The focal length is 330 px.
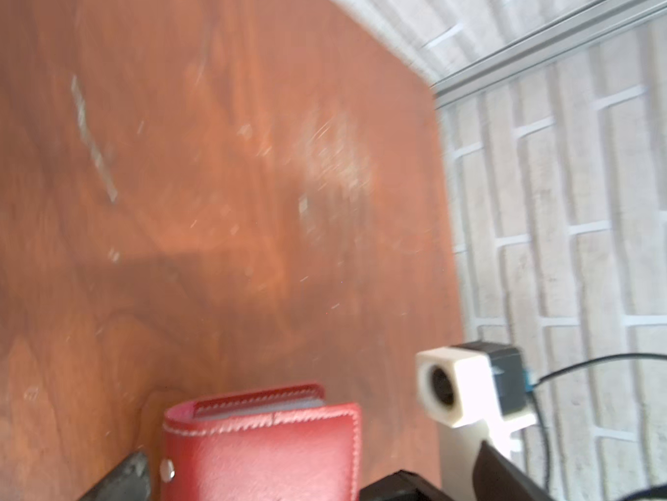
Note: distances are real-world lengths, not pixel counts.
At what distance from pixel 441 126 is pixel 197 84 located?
49.3 cm

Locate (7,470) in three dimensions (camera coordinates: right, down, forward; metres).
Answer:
(-0.123, 0.077, 0.110)

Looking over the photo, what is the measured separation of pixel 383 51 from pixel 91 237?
39.6cm

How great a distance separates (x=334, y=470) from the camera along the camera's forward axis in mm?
126

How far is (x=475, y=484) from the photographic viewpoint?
8.9 cm

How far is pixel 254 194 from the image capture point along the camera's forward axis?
226 millimetres

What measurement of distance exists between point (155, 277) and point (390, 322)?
0.25 m

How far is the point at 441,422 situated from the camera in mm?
167

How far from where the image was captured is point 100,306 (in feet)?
0.47

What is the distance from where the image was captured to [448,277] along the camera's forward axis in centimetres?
50.3

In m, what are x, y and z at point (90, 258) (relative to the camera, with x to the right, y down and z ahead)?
(-0.111, 0.003, 0.143)

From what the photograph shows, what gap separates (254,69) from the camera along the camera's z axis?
0.799 feet

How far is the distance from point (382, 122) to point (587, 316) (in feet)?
1.27

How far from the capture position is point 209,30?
21.7cm

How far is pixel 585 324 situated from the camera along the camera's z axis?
484mm

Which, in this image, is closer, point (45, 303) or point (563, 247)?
point (45, 303)

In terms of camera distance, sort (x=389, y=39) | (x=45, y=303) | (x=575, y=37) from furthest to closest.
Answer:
(x=575, y=37), (x=389, y=39), (x=45, y=303)

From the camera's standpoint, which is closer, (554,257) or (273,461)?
(273,461)

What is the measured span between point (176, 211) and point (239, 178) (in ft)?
0.17

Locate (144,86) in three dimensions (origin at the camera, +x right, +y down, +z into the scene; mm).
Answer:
(-102, -82, 177)

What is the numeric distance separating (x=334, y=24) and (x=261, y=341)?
297 millimetres

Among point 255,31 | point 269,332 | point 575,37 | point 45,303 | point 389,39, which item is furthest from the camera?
point 575,37

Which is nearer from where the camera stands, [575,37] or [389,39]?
[389,39]
